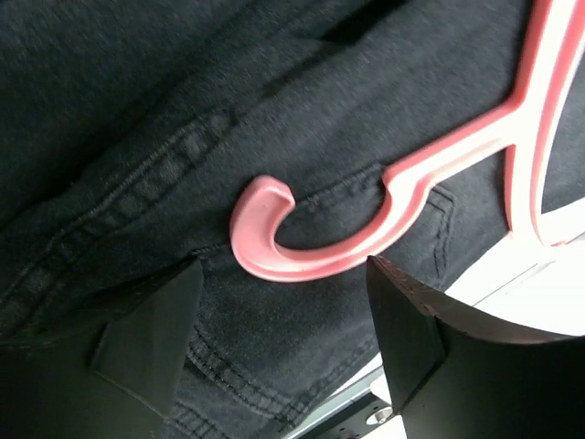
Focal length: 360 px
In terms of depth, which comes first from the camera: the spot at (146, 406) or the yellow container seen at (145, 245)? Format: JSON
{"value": null}
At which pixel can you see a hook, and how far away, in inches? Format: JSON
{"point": [274, 266], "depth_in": 5.2}
